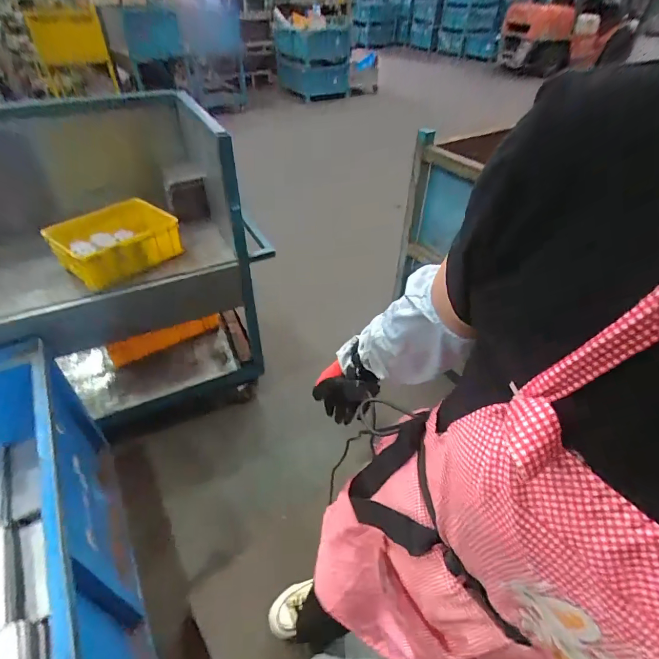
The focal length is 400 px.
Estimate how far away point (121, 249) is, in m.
1.246
